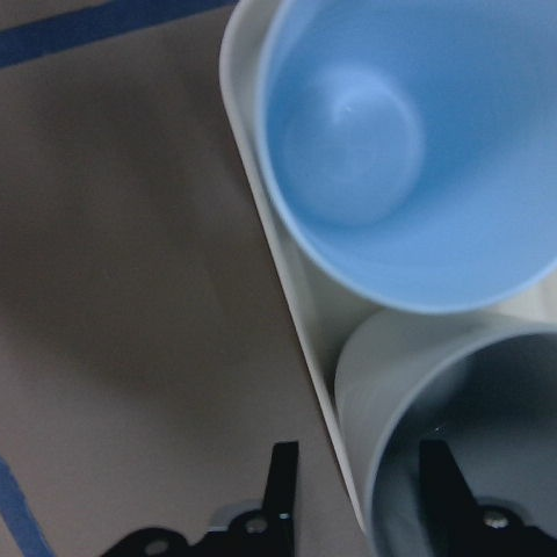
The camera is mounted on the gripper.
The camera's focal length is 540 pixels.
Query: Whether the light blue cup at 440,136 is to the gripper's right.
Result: yes
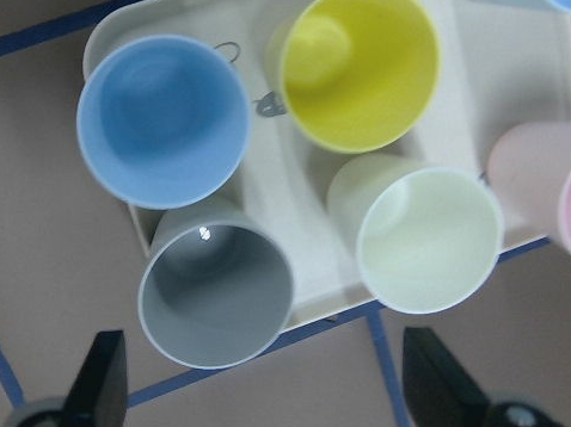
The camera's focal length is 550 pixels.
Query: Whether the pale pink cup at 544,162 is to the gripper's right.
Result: yes
